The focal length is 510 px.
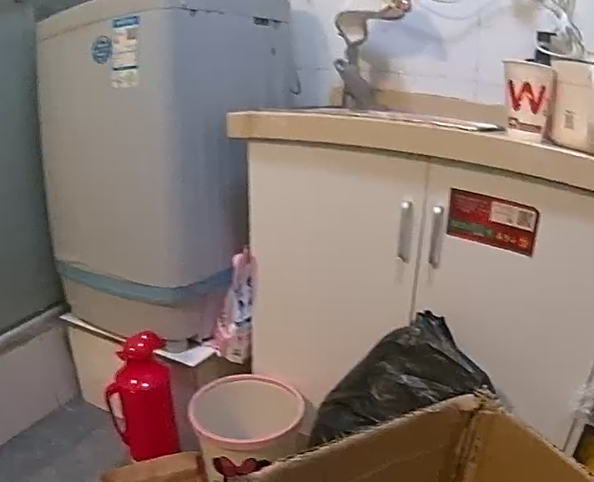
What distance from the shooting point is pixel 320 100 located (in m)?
1.33

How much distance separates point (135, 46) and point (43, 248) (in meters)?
0.63

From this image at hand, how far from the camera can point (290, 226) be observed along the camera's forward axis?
38.62 inches

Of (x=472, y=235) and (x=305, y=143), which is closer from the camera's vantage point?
(x=472, y=235)

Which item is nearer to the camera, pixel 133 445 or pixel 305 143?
pixel 305 143

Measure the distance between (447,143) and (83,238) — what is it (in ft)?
2.71

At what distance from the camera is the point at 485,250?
2.608 ft

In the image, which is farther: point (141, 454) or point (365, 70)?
point (365, 70)

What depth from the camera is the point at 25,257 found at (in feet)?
3.98

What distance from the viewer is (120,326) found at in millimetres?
1166

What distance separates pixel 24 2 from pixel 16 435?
1165mm

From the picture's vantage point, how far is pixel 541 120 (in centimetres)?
74.5

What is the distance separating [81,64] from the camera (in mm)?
993

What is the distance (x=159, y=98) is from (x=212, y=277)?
1.325 feet

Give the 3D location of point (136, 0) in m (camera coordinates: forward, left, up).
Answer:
(0.879, 0.290, 0.479)

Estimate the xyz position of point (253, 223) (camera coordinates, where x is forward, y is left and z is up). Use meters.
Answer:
(1.025, 0.086, 0.037)

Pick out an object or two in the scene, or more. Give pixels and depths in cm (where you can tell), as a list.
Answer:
- pink waste bin (246, 433)
- white cabinet (438, 249): 83.8 cm
- red flask (142, 399): 97.6 cm
- box (371, 474): 36.1 cm
- black rubbish bag (396, 374): 80.9 cm

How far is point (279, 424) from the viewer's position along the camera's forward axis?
1.02m
